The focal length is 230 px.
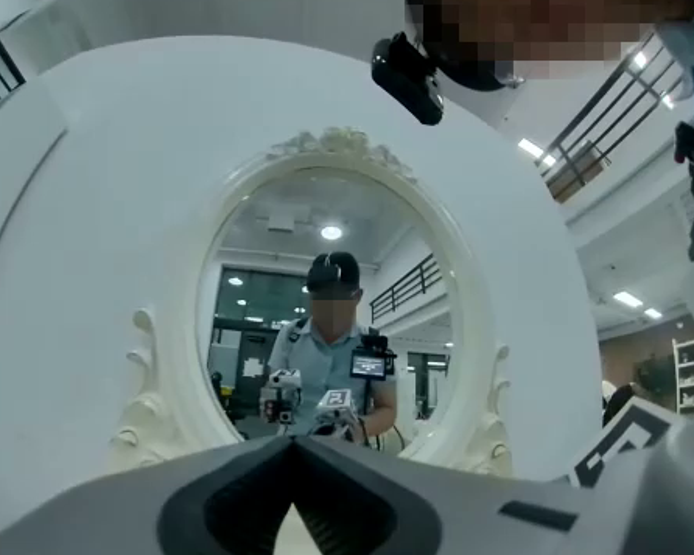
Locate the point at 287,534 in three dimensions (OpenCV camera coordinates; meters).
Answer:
(-0.055, 0.318, 0.179)

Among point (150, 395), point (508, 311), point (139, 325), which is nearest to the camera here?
point (150, 395)

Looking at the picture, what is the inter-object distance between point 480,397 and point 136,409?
19.67 inches

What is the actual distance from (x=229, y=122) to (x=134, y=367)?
1.931 ft

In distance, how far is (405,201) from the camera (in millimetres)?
485

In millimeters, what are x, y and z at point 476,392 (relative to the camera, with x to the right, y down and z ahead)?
(213, 170, 332)

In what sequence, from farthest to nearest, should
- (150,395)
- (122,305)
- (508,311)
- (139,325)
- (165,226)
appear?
(508,311)
(165,226)
(122,305)
(139,325)
(150,395)

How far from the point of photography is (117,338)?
0.255 meters

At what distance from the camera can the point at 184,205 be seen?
15.00 inches

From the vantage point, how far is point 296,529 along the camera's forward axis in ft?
0.606

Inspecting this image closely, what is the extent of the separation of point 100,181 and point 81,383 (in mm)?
478

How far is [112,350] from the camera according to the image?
0.803ft

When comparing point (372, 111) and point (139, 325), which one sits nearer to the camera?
point (139, 325)

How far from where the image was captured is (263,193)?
412 millimetres

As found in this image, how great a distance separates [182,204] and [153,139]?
0.283m

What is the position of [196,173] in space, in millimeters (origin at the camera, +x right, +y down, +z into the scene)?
(-298, -234, 417)

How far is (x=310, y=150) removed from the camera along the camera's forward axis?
1.434 feet

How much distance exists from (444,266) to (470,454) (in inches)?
12.87

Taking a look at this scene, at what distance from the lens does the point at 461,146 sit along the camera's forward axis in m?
0.667

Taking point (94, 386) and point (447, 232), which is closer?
point (94, 386)

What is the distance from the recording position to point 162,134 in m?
0.452

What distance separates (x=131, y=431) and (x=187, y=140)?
615 millimetres
